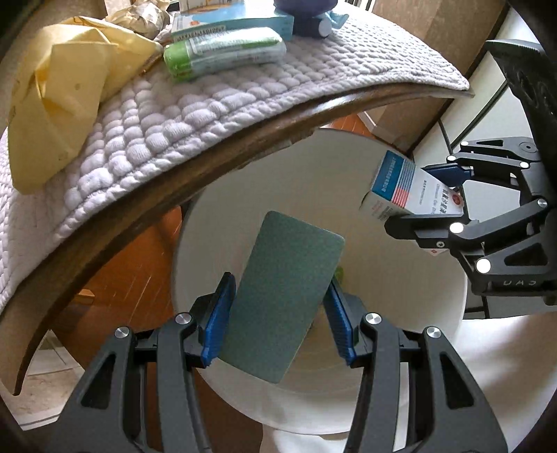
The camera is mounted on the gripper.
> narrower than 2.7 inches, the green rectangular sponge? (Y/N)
Y.
